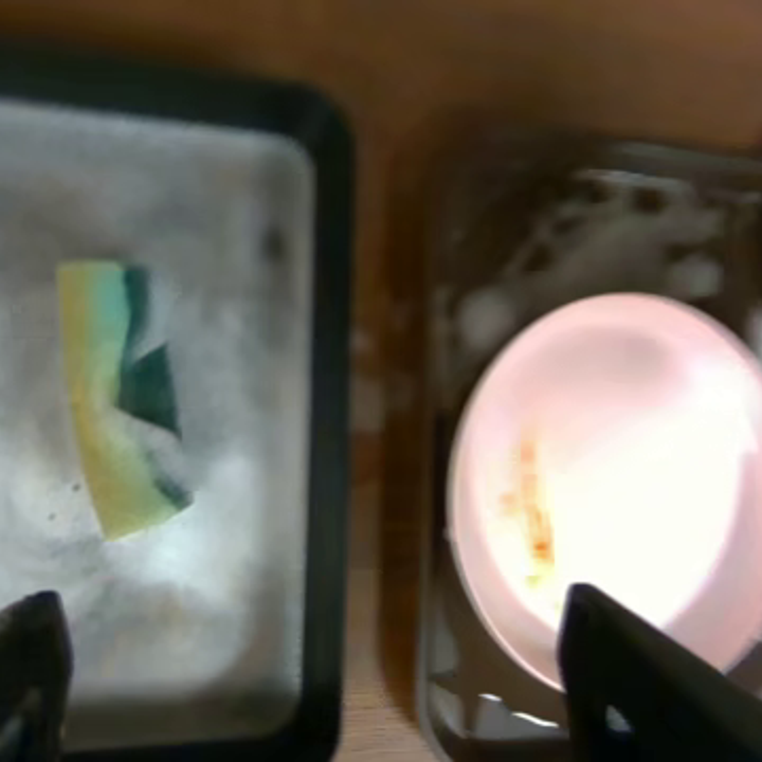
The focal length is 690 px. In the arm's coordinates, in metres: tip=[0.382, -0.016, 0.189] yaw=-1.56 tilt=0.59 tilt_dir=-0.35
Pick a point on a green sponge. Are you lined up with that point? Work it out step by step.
Green sponge: pixel (117, 369)
Spot straight below the gripper: (205, 504)
Offset right in the picture: about -0.034 m
Offset up in the picture: about 0.049 m
Picture right, in the arm's axes = (cos(yaw), sin(yaw)) = (cos(-1.56), sin(-1.56)) = (0.011, -1.000)
Picture up, in the arm's axes = (-sin(yaw), cos(yaw)) = (1.000, 0.011)
Move = offset right * picture right + offset up * picture up = -0.034 * (0.011, -1.000) + 0.049 * (1.000, 0.011) = (0.049, 0.035) m
Target = tip + move = (0.382, -0.016) + (0.049, 0.035) = (0.431, 0.019) m
Length of the move = sqrt(0.049^2 + 0.035^2) = 0.060 m
Lined up (within 0.02 m)? 0.060 >= 0.02, so no
